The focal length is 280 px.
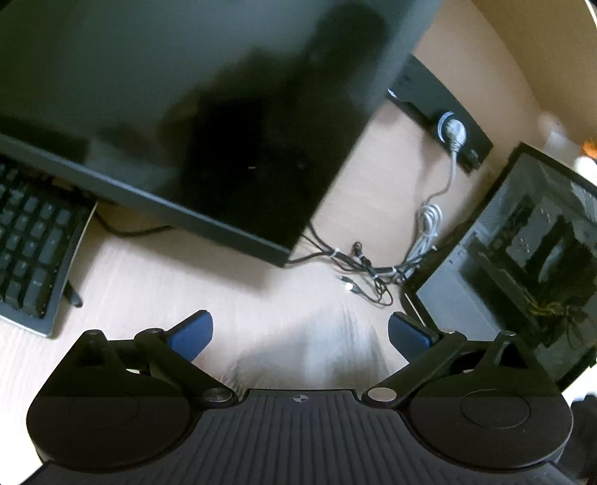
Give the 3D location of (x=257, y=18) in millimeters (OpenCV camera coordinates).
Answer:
(-28, -154, 140)

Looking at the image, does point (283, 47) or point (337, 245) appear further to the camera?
point (337, 245)

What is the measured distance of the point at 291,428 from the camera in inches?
2.00

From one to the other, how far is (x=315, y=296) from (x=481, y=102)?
0.47 m

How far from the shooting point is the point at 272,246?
228mm

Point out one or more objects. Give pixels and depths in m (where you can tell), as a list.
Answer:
- power strip (427, 91): 0.359 m
- garment (336, 347): 0.331 m
- keyboard (30, 246)
- glass-sided computer case (522, 261)
- large black monitor (187, 112): 0.164 m

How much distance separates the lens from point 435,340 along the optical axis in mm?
91

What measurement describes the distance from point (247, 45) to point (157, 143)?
92mm

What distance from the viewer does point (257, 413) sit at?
0.184 feet

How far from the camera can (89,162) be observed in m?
0.16

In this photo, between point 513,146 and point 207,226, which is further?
point 513,146

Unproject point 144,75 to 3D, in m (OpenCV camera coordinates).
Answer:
(-0.104, -0.116, 0.141)

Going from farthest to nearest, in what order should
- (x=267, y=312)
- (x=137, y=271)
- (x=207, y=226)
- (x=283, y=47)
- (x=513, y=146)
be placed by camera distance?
(x=513, y=146) → (x=267, y=312) → (x=137, y=271) → (x=207, y=226) → (x=283, y=47)

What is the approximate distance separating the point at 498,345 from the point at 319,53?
0.20 metres

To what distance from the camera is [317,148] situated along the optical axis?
199mm

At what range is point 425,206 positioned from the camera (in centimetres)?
49.0

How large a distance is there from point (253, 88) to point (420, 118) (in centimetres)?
34.5

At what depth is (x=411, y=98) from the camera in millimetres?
362
